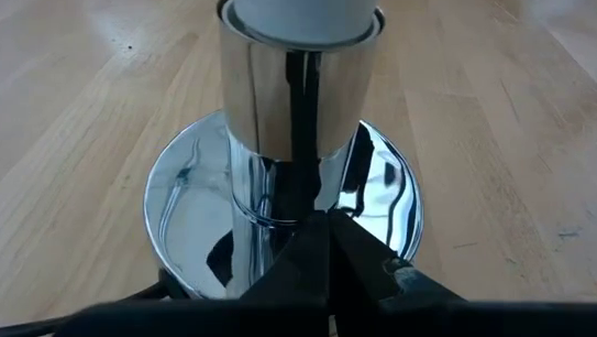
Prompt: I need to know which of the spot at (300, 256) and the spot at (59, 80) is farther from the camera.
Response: the spot at (59, 80)

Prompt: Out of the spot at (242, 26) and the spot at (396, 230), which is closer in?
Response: the spot at (242, 26)

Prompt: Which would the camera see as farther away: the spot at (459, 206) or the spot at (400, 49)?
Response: the spot at (400, 49)

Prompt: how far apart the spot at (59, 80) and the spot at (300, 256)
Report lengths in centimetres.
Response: about 18.3 centimeters

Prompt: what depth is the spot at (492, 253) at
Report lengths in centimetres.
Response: about 13.2 centimeters

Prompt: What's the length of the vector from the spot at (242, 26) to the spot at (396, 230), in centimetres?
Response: about 9.0 centimeters

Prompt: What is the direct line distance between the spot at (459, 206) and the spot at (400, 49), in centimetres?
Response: about 12.9 centimeters

